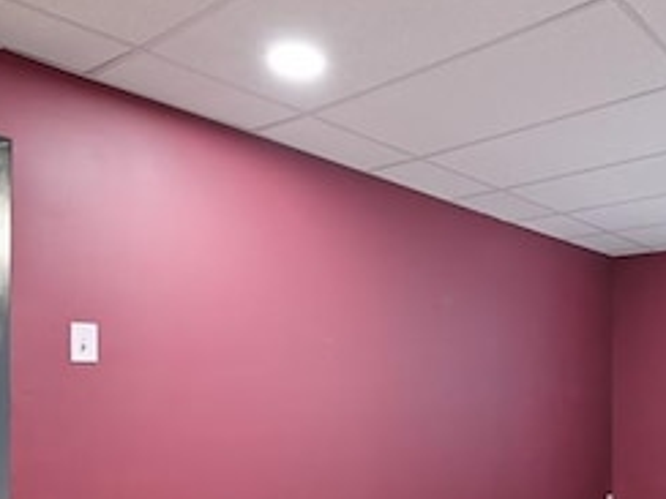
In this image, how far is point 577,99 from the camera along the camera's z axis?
8.39ft

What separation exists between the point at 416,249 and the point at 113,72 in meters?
1.69

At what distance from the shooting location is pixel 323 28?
2.25 m

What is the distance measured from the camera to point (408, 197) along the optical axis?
384 cm

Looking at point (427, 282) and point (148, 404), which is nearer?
point (148, 404)

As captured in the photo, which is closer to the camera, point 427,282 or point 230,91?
point 230,91

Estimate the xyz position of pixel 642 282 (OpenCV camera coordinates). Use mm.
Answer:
(2390, 232, 5136)

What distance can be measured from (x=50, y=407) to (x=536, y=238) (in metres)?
3.17

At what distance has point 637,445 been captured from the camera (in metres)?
4.93

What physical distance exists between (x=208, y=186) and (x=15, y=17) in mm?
867

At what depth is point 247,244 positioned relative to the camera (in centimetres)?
313

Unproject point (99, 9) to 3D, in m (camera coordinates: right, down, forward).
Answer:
(-0.59, -0.63, 2.30)

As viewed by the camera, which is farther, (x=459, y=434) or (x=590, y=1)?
(x=459, y=434)

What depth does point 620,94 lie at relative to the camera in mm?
2479

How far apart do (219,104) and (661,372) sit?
3729mm

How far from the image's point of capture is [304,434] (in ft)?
10.4

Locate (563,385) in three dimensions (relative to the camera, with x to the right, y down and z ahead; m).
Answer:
(1.61, 0.94, 4.67)

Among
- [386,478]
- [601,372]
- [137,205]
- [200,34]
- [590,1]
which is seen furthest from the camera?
[601,372]

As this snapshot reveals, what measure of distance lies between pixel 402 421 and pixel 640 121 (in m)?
1.85

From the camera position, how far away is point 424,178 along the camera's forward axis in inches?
144

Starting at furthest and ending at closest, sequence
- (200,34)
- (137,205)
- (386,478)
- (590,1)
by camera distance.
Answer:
(386,478), (137,205), (200,34), (590,1)

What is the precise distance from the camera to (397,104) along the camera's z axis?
2755mm

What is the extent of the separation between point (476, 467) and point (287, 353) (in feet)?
4.90
